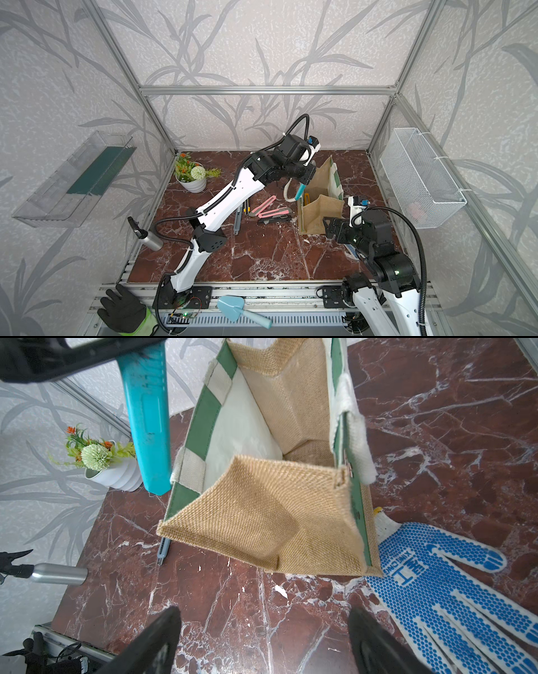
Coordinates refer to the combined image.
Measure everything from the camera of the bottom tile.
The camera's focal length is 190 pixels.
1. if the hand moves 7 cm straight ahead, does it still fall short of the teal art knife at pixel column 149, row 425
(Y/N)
Y.
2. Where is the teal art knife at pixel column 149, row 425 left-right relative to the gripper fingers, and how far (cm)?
left 9
